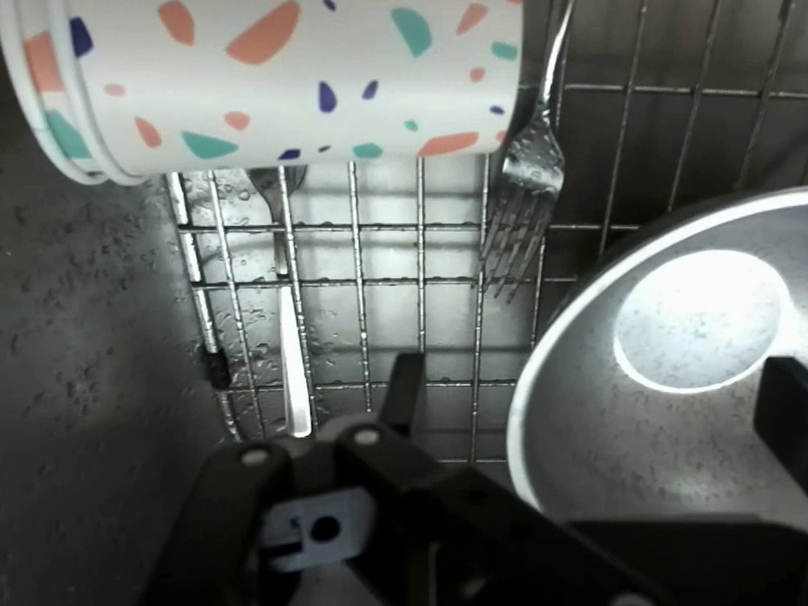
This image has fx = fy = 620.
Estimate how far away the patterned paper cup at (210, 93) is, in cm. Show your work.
Physical size ≈ 12.2 cm
Endpoints: (15, 93), (518, 93)
Apparent size = 518 - 15 = 503 px
Depth = focal length × physical size / apparent size = 620 × 12.2 / 503 = 15.0 cm
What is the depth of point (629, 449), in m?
0.312
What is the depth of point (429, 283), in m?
0.288
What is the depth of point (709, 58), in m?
0.238
